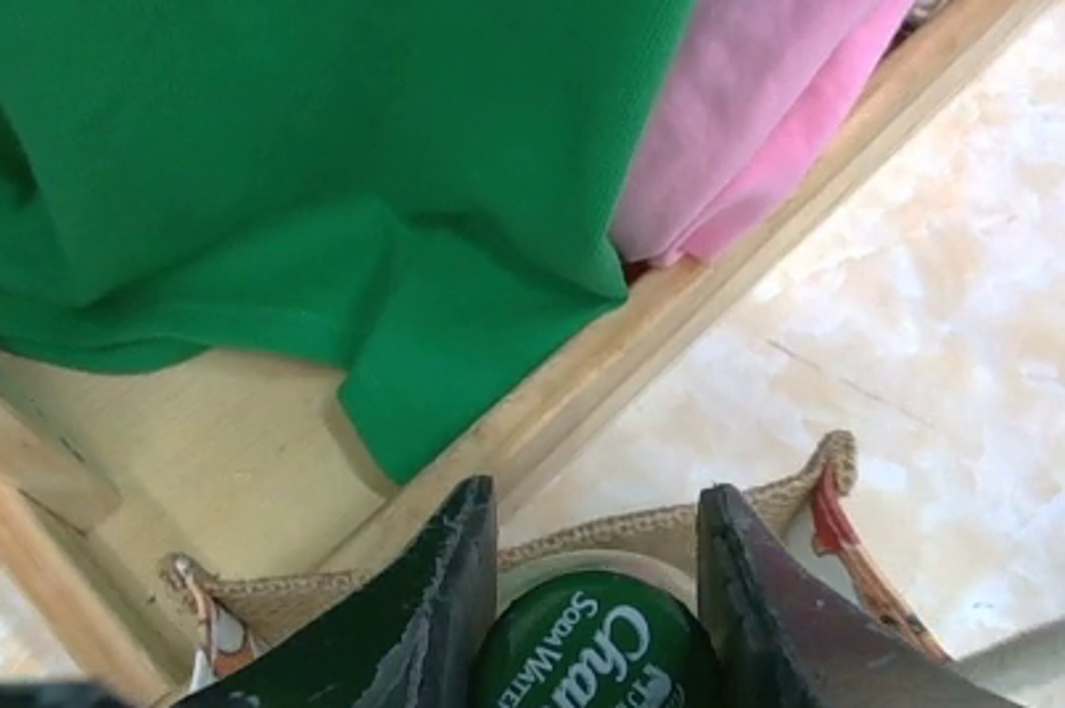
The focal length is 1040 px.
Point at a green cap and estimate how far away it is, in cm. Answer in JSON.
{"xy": [598, 669], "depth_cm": 10.7}
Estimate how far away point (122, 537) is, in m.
0.344
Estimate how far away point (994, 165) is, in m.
0.428
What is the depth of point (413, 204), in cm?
34.7
